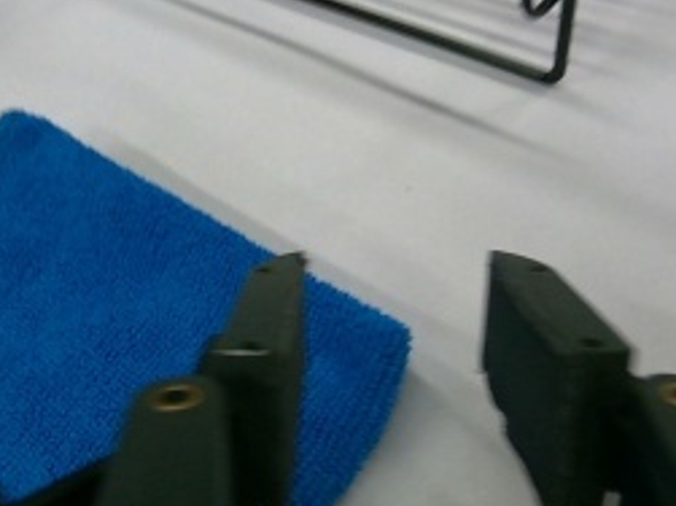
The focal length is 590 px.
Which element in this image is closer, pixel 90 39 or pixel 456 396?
pixel 456 396

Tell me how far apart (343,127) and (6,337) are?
0.115 m

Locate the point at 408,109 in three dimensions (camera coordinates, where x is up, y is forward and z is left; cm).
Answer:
(4.7, 19.2, -2.3)

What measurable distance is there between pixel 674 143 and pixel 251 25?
6.36 inches

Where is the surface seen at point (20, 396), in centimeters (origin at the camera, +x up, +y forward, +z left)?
(-3.3, 13.3, 7.2)

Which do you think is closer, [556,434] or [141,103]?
[556,434]

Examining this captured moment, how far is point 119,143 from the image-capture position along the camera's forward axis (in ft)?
0.689

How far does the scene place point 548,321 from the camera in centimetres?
7.7

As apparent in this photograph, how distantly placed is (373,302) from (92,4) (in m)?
0.214

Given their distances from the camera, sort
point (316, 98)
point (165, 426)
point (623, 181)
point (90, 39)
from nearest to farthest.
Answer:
point (165, 426), point (623, 181), point (316, 98), point (90, 39)

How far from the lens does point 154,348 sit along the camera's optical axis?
13.4 cm

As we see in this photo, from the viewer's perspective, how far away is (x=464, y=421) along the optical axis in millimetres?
131

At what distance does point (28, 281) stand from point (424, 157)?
119mm

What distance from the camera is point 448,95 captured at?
0.631 ft

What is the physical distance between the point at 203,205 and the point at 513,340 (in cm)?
12.4

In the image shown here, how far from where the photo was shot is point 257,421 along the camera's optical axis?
0.233 ft

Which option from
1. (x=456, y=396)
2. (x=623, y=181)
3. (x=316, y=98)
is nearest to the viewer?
(x=456, y=396)

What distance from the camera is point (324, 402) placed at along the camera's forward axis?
0.106 meters

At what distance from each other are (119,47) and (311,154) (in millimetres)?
115

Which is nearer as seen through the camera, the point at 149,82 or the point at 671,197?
the point at 671,197

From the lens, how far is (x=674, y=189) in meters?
0.155

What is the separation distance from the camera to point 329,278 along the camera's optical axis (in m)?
0.160

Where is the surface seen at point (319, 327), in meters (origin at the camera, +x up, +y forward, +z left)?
(-0.015, 0.119, 0.004)
